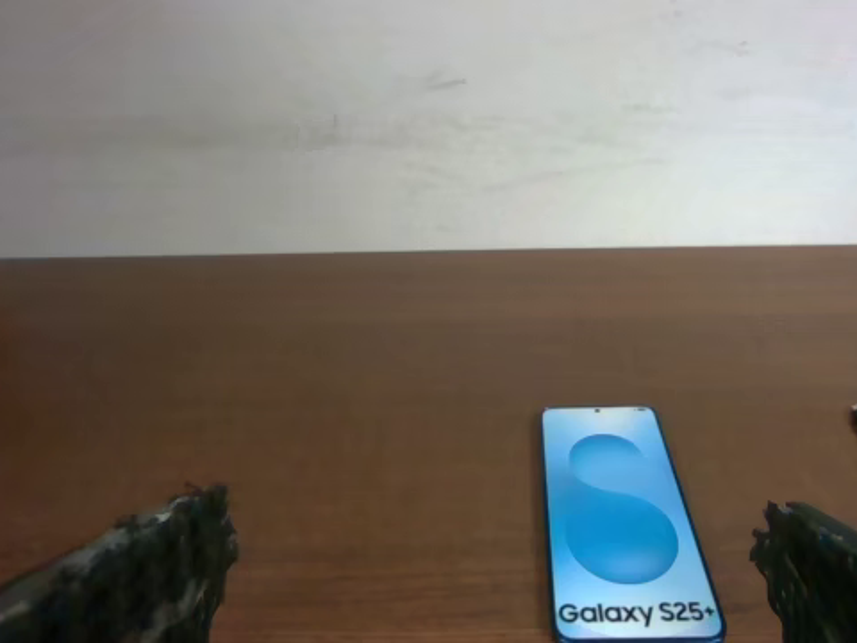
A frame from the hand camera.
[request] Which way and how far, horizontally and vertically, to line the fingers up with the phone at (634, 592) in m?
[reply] 0.060 right; 0.158 down
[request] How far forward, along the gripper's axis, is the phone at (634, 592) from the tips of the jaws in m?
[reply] 0.115
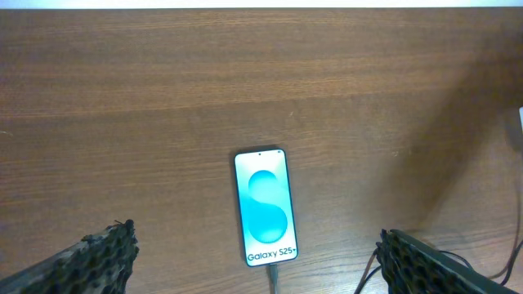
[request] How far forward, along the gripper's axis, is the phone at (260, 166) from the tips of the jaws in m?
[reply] 0.257
